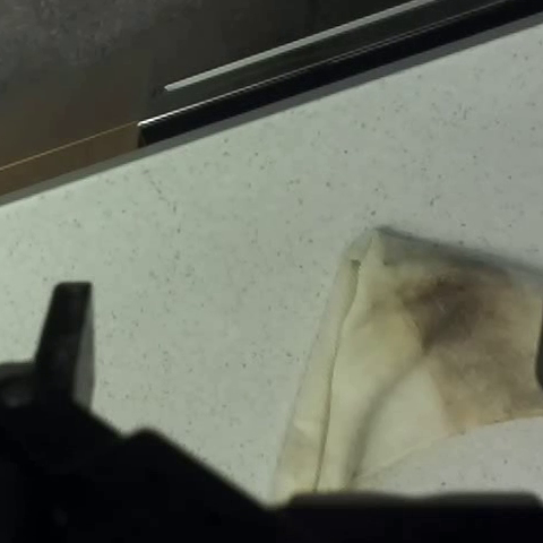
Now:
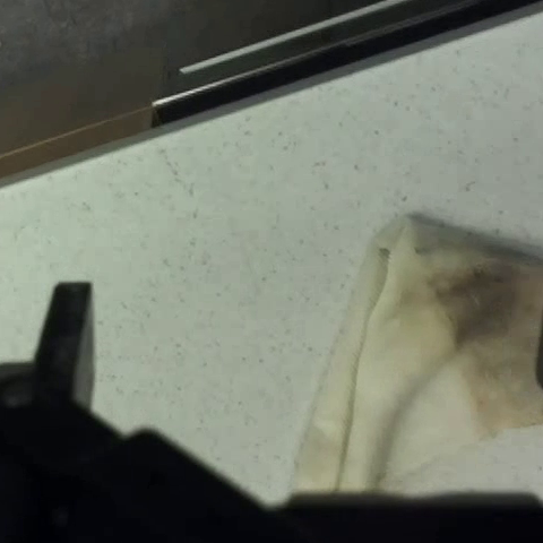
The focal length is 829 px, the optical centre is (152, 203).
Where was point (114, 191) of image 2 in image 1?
[103, 209]
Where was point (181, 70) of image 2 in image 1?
[165, 88]
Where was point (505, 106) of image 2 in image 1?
[465, 127]
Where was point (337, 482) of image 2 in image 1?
[316, 479]
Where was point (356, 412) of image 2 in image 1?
[332, 412]
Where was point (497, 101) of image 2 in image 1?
[457, 122]
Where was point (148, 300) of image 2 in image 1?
[137, 310]
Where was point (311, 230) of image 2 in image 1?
[288, 243]
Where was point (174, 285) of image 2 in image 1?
[161, 296]
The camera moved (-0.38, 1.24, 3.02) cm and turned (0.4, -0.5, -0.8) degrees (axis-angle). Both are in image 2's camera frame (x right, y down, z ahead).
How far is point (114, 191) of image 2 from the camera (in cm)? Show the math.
In image 1: (103, 209)
Lens distortion: small
Without the rotation = (103, 209) rotated by (-0.4, 0.5, 0.8) degrees = (110, 214)
Shift in y = 214 - 191 = 23 px
Pixels from centre = 214 - 203 = 11 px
Depth = (focal length × move down - pixels from centre × move ahead) / shift = (829 × 1.24 - 11 × 3.02) / 23 = (1027.96 - 33.22) / 23 = 994.74 / 23 = 43.2 cm
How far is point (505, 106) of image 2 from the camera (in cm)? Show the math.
In image 1: (465, 127)
Lens distortion: small
Without the rotation = (465, 127) rotated by (-0.4, 0.5, 0.8) degrees = (474, 137)
Shift in x = 474 - 505 = -31 px
Pixels from centre = 474 - 152 = 322 px
Depth = (focal length × move right - pixels from centre × move ahead) / shift = (829 × (-0.38) - 322 × 3.02) / (-31) = (-315.02 - 972.44) / (-31) = -1287.46 / (-31) = 41.5 cm
